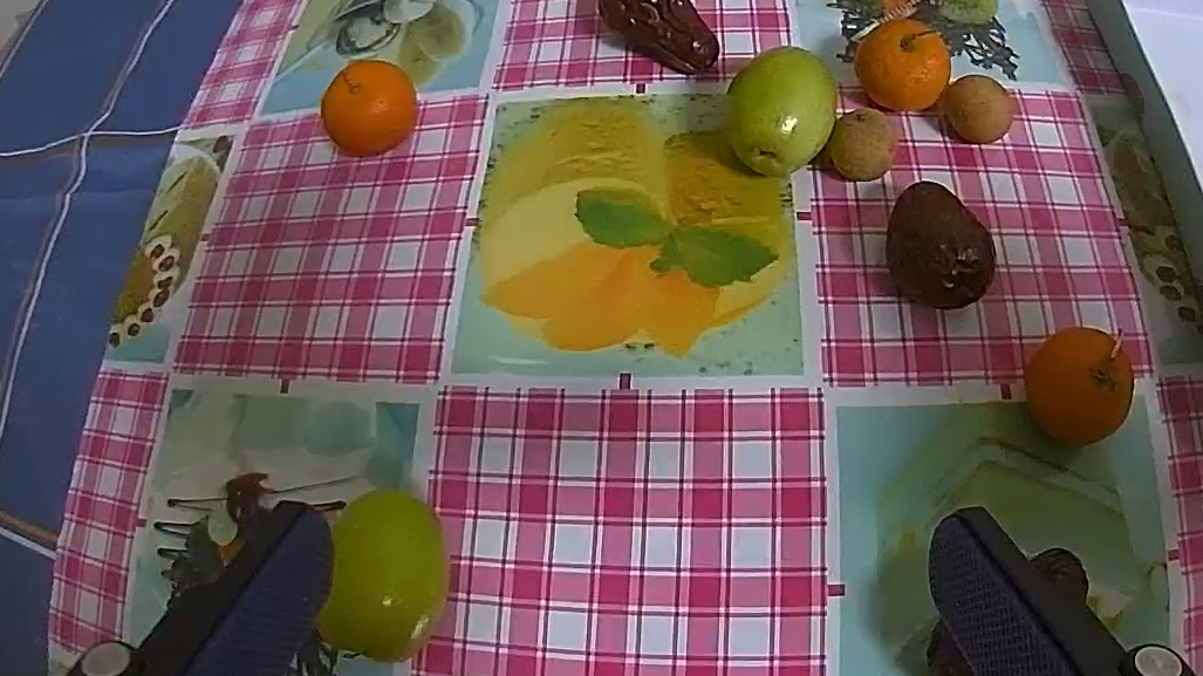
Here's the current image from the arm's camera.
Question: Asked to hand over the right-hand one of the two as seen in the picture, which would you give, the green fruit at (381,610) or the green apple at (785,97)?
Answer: the green apple

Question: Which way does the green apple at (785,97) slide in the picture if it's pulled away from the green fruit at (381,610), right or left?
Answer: right

